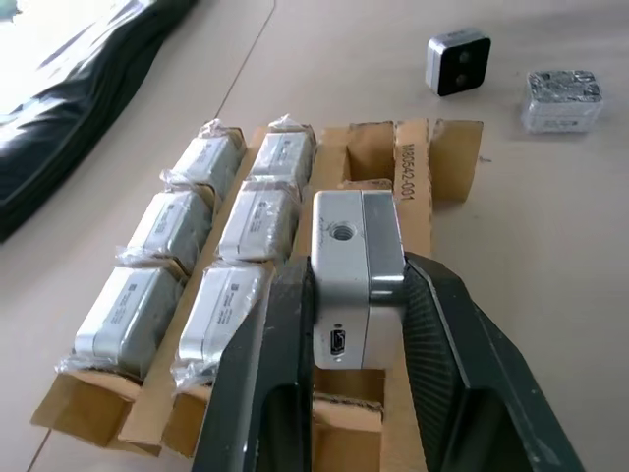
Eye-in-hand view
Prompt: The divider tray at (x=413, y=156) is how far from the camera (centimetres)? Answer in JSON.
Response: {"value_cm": 19.8}

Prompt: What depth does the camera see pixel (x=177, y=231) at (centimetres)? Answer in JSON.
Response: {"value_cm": 17.4}

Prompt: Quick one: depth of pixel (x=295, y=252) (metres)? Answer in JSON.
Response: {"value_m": 0.170}

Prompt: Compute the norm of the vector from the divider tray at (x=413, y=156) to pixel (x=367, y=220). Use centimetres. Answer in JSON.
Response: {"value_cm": 11.0}

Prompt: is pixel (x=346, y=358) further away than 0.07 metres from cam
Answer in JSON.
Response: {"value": true}

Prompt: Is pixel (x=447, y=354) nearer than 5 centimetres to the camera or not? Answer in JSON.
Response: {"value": false}

